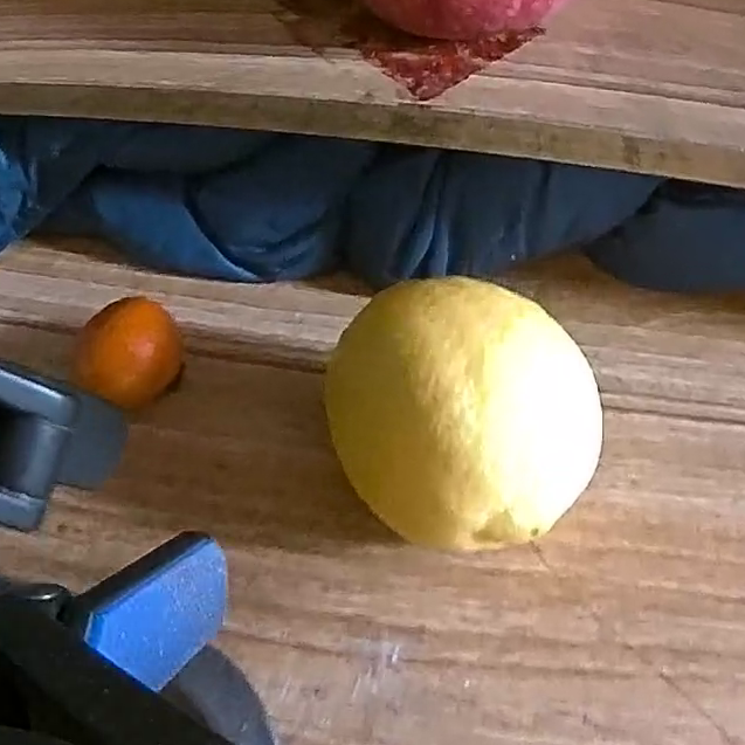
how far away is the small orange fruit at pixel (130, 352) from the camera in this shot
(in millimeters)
200 mm.

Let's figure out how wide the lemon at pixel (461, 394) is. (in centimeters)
5.8 cm.

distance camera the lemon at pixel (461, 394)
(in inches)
6.5 in.

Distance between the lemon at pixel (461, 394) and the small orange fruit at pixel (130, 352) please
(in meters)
0.091 m.

